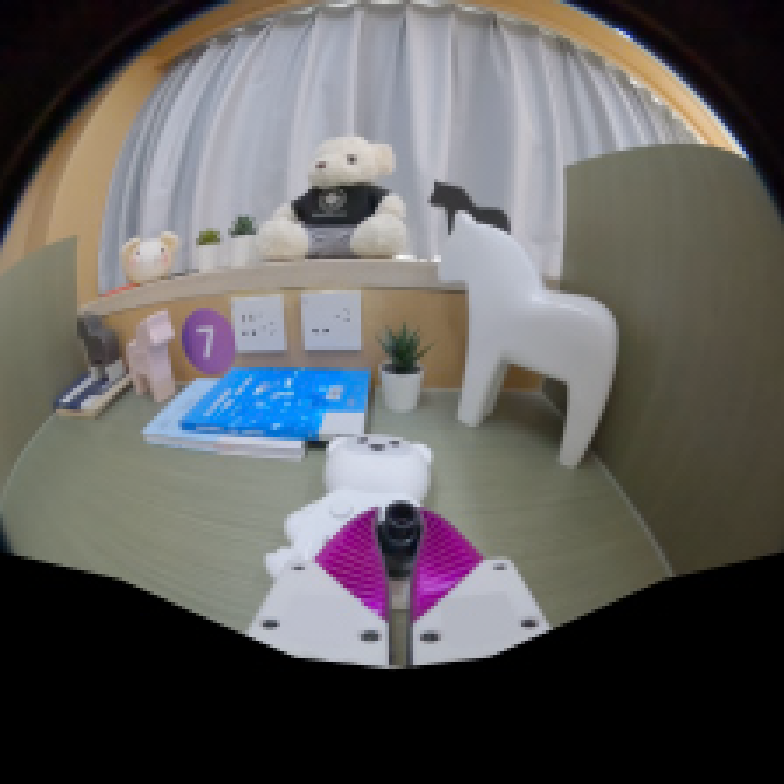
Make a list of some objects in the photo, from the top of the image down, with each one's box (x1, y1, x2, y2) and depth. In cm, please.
- small plush toy: [256, 136, 406, 262], 42.4 cm
- white horse statue: [438, 214, 620, 469], 26.1 cm
- green potted plant: [228, 214, 259, 270], 45.1 cm
- green potted plant: [196, 228, 220, 273], 48.9 cm
- white wall socket: [301, 290, 360, 350], 42.1 cm
- white wall socket: [231, 294, 287, 354], 42.4 cm
- purple round sign: [182, 308, 234, 374], 43.8 cm
- pink horse figurine: [126, 312, 175, 402], 37.3 cm
- green potted plant: [378, 322, 430, 413], 38.8 cm
- blue book: [182, 368, 371, 441], 36.5 cm
- blue book: [144, 378, 304, 458], 31.8 cm
- white teddy bear: [266, 434, 430, 578], 22.1 cm
- white bear figurine: [322, 434, 430, 500], 22.5 cm

